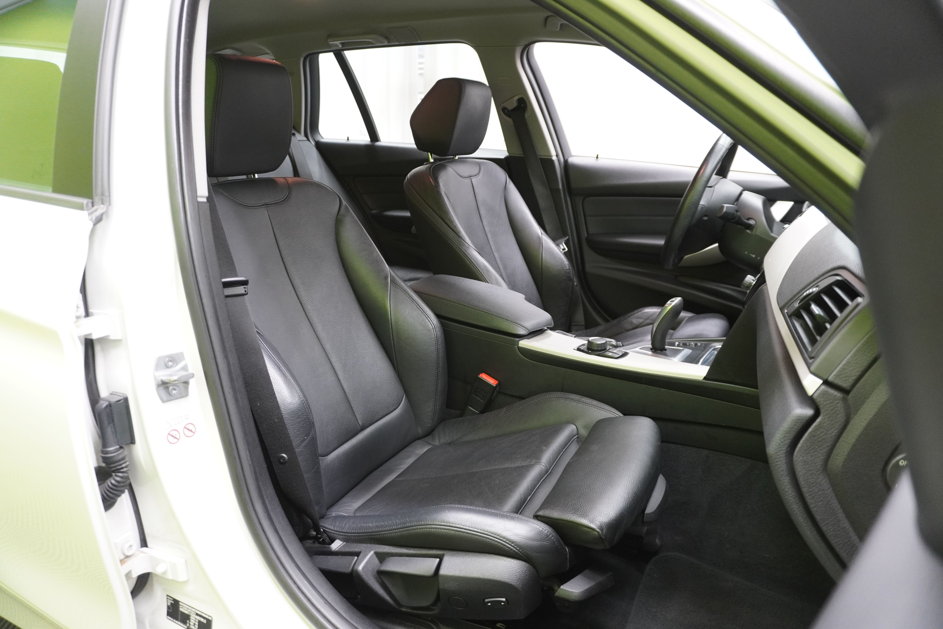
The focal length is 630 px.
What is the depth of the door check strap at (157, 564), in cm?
84.0
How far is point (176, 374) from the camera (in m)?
0.769
